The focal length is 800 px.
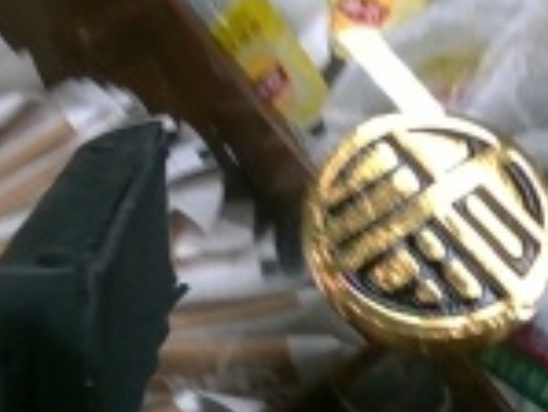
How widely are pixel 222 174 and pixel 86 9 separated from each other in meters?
0.07

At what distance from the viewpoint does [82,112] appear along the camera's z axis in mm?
177

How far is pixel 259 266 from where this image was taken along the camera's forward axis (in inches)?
5.45

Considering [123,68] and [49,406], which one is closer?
[49,406]

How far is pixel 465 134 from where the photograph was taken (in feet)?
0.36

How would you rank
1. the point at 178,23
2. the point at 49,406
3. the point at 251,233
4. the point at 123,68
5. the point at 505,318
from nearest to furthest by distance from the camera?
the point at 49,406
the point at 505,318
the point at 251,233
the point at 178,23
the point at 123,68

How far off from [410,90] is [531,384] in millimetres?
58

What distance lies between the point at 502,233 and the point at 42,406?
59mm

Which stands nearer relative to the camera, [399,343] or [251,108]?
[399,343]

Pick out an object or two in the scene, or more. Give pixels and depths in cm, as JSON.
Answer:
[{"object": "round gold knob", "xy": [428, 226], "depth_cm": 10.4}]

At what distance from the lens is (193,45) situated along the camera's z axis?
0.553 feet

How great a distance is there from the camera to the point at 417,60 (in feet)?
0.50

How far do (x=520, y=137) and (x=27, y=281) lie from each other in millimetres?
104

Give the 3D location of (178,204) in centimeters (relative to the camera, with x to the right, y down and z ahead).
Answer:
(-1.8, -0.1, 15.4)

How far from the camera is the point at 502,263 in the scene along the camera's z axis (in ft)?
0.33

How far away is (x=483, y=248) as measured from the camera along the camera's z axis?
0.334ft

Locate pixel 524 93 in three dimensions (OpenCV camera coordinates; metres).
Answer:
(0.049, -0.022, 0.155)

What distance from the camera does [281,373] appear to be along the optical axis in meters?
0.13
